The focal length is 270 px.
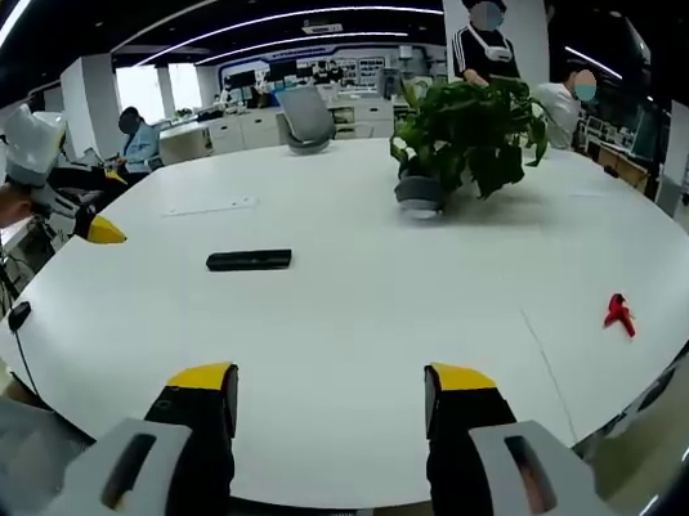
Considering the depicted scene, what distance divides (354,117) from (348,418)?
2.60m

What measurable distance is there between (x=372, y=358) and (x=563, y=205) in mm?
662

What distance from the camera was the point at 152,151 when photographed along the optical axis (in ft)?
6.21

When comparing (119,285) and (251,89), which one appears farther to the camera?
(251,89)

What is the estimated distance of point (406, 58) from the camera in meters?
4.25

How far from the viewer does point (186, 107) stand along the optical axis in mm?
4369

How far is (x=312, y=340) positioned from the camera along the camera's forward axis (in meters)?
0.31

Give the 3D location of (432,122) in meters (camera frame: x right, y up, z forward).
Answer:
(0.177, 0.267, 0.476)

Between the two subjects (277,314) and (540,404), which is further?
(277,314)

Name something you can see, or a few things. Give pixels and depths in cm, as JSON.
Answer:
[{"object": "potted plant", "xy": [469, 129], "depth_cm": 44.5}, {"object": "white tabletop", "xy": [437, 296], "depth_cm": 35.5}]

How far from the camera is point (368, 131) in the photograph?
2.41 m

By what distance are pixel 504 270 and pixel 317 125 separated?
1.46 m

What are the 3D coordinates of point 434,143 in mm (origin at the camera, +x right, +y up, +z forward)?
(191, 237, 513)

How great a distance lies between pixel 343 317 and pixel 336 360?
0.07m

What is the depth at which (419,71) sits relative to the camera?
430.4cm

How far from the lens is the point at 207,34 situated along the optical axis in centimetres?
311.1

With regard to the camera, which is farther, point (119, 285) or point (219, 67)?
point (219, 67)

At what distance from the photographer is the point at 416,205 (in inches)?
20.10
